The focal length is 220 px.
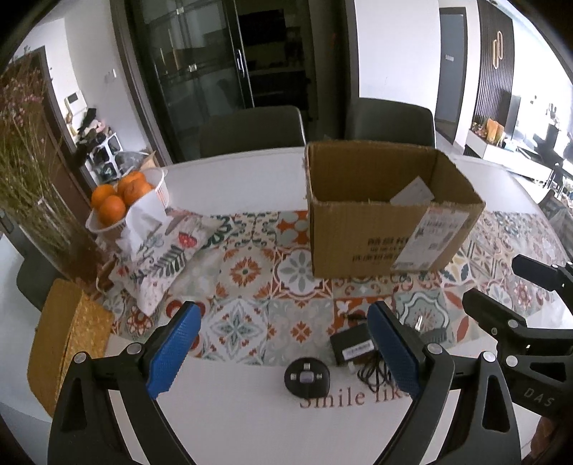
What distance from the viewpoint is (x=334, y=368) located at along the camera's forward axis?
24.4 centimetres

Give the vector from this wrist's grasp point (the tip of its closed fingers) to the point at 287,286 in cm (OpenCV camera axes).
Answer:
(0.5, 3.1, 20.3)

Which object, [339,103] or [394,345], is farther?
[339,103]

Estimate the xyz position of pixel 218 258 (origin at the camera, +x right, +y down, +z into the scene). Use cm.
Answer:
(-11.7, 2.7, 38.5)

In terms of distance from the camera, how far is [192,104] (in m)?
1.298

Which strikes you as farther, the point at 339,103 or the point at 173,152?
the point at 173,152

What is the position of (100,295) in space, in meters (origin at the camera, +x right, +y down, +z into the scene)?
(-0.406, 0.116, 0.351)

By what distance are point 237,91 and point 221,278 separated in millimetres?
1433

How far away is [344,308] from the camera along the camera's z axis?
298 millimetres

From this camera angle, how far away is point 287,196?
47.6 cm

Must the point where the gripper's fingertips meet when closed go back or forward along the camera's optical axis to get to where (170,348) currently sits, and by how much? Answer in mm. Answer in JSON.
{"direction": "back", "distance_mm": 55}

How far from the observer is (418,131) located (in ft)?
2.198

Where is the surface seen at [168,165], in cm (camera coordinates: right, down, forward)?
(-98.3, -66.8, 161.2)

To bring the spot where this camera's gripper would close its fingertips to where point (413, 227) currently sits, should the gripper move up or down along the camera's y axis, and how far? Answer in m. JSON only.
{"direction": "up", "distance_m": 0.053}

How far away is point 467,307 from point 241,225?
398 millimetres

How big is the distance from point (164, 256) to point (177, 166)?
47.8cm

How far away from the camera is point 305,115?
1619 millimetres

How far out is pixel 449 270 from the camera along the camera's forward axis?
306 mm

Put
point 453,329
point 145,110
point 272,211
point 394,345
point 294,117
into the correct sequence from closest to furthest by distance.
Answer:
1. point 394,345
2. point 453,329
3. point 272,211
4. point 294,117
5. point 145,110

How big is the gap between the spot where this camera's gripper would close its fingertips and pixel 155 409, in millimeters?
97

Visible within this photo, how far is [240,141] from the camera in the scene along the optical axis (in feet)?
2.206

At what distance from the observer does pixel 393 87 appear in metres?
1.037

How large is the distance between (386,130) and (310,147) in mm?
602

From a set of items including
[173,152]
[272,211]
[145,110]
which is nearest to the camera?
[272,211]

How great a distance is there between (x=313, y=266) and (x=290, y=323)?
8.7 cm

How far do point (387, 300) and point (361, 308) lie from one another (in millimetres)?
43
